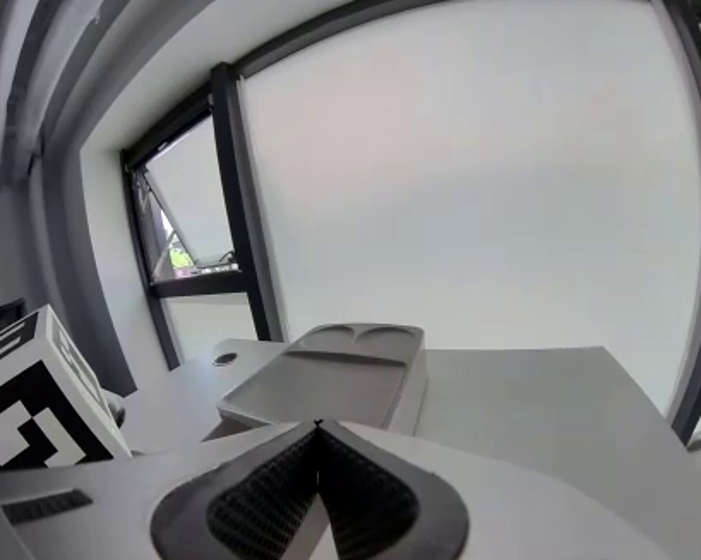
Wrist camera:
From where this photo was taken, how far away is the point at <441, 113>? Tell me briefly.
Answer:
69 cm or so.
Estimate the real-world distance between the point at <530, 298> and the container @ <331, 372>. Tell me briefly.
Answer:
About 69 cm apart.
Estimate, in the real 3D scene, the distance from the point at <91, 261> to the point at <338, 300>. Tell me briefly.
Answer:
approx 137 cm
